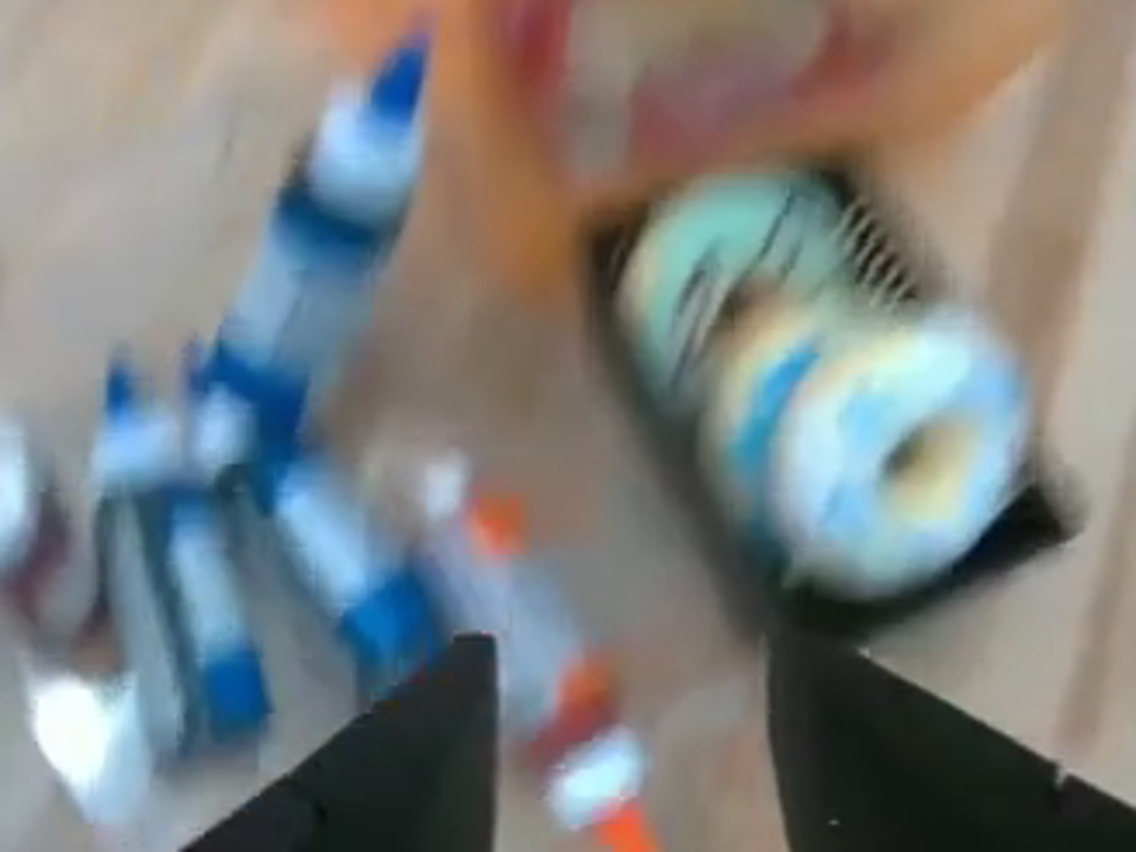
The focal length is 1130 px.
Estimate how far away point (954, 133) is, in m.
0.491
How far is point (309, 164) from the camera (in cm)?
28.6
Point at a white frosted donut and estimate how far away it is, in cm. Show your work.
Location: (902, 438)
Edge pixels: (859, 338), (941, 570)
Apparent size = √((941 − 859)² + (570 − 338)²) = 246 px
True size ≈ 7.8 cm
Depth = focal length × true size ÷ apparent size = 1130 × 7.8 ÷ 246 = 35.8 cm
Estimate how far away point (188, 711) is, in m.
0.300
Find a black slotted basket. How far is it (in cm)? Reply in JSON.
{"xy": [781, 604], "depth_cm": 33.7}
